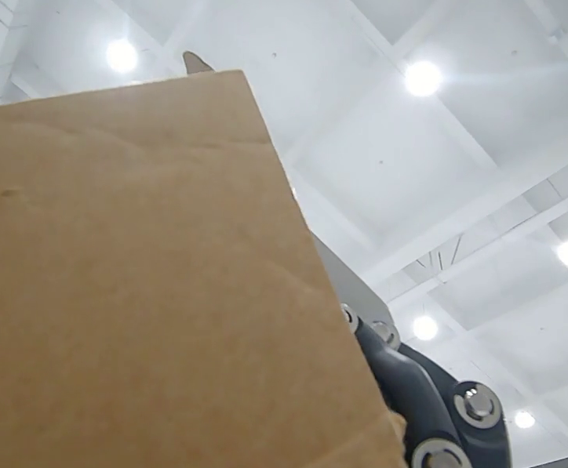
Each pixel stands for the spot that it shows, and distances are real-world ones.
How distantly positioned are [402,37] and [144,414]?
16.608ft

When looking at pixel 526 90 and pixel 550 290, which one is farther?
pixel 550 290

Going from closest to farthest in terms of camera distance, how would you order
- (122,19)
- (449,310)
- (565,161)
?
(565,161) → (122,19) → (449,310)

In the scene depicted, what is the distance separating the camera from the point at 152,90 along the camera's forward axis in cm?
7.8

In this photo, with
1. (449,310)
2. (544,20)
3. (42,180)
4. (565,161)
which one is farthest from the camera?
(449,310)

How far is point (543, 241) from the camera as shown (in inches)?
180.76

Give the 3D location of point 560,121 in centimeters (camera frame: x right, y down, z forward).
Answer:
(320.3, -129.6, 408.2)

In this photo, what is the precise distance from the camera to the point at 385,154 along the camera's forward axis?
492.5 centimetres

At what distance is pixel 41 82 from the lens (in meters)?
5.46

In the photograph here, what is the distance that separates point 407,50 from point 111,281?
16.474ft

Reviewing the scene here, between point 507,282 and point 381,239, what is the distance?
5.851ft

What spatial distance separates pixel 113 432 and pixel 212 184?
40 mm

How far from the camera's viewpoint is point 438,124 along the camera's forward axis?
4.56m

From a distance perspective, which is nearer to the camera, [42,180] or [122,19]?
[42,180]

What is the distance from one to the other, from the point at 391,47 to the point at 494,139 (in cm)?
168.7

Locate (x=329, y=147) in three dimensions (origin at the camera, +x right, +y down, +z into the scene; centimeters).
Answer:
(63.5, -118.6, 512.1)

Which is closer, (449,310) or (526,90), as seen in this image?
(526,90)

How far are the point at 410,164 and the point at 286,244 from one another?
5.17 m

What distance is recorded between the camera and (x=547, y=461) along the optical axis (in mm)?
6029

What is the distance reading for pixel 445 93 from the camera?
4.39 m

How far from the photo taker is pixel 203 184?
0.220 feet

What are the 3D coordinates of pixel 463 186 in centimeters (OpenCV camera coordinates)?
(234.6, -61.3, 478.3)

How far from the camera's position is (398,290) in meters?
5.69
